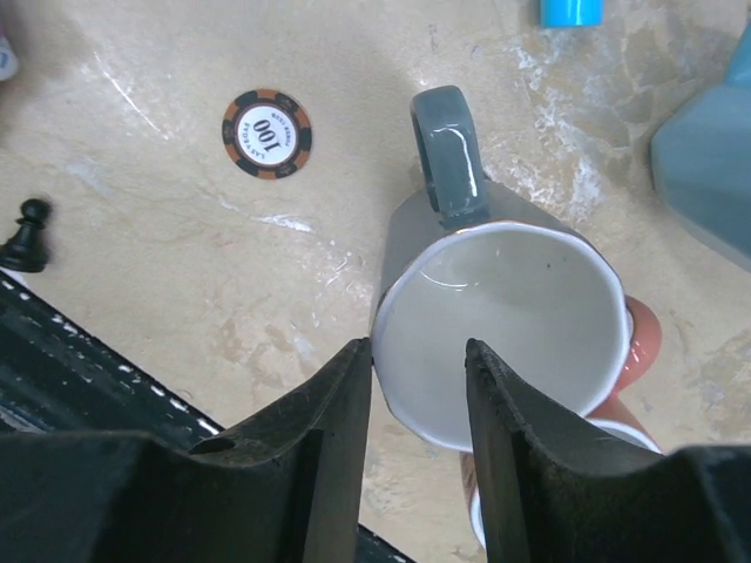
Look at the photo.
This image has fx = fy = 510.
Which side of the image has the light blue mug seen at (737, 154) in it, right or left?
right
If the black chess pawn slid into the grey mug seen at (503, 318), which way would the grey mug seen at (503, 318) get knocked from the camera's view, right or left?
right
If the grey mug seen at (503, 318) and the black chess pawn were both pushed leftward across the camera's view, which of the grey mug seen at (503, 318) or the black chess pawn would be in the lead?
the black chess pawn
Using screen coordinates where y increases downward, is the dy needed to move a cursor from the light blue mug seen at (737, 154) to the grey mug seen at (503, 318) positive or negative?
positive
